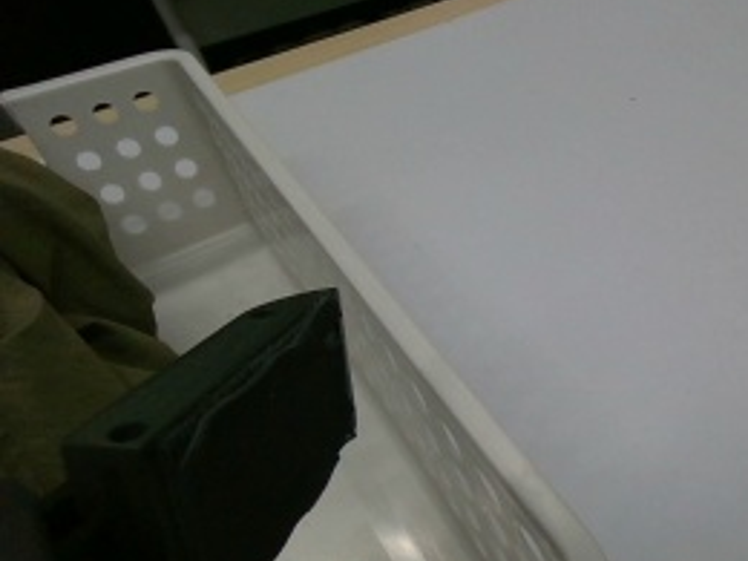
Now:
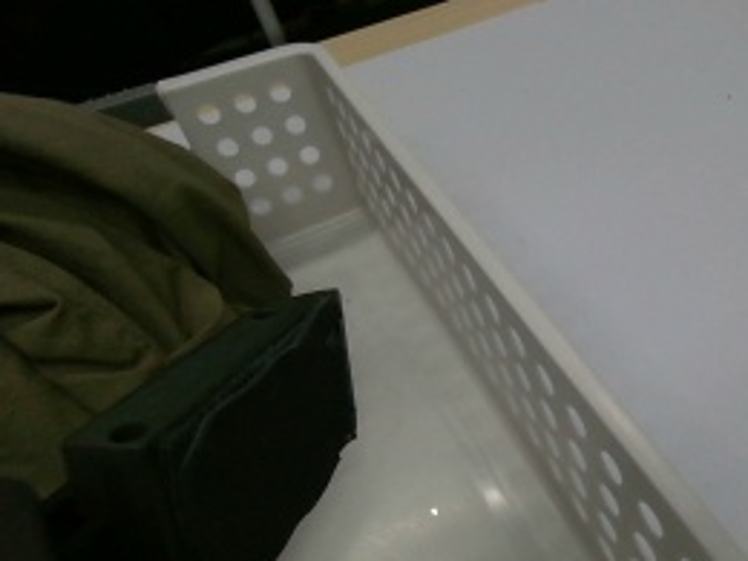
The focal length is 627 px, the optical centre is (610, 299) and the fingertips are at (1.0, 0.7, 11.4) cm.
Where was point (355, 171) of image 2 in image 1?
[236, 184]
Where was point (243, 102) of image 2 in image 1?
[103, 112]
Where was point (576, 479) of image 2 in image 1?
[469, 510]
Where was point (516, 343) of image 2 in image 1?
[391, 363]
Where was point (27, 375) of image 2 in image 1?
out of view
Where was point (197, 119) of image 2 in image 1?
[50, 131]
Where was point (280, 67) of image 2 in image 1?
[141, 75]
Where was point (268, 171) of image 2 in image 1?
[139, 186]
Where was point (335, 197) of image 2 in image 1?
[219, 212]
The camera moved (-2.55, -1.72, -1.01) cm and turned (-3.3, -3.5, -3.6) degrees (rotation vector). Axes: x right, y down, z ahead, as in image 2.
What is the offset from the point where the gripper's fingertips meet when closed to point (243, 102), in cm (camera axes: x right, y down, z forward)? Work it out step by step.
Same point in image 1: (103, 112)
Lens distortion: small
Without the rotation = (103, 112) rotated by (3.3, 3.5, 3.6) degrees = (167, 52)
Disparity in x = 167 − 243 = -76 px
Pixels from centre = 167 − 610 = -443 px
Depth = (focal length × move right − pixels from centre × move ahead) ÷ disparity = (627 × (-2.55) − (-443) × (-1.01)) ÷ (-76) = (-1598.85 − 447.43) ÷ (-76) = -2046.28 ÷ (-76) = 26.9 cm
Right of the camera ≈ -15.9 cm
Down from the camera ≈ -8.6 cm
From the fingertips = (right, down, depth) − fingertips = (-15.9, -8.6, 26.9) − (1.0, 0.7, 11.4) = (-16.9, -9.3, 15.5) cm
If I closed now, would that point be between the fingertips? no
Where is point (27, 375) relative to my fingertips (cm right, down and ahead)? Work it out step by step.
Same point in image 1: out of view, so can't triangulate
Depth by eye ≈ 14.5 cm
Right of the camera = (x − centre x) × depth ÷ focal length = (27 − 610) × 14.5 ÷ 627 = -13.5 cm
Down from the camera = (y − centre y) × depth ÷ focal length = (375 − 299) × 14.5 ÷ 627 = 1.8 cm
From the fingertips = (right, down, depth) − fingertips = (-13.5, 1.8, 14.5) − (1.0, 0.7, 11.4) = (-14.5, 1.1, 3.1) cm
If I closed now, would that point be between the fingertips? no
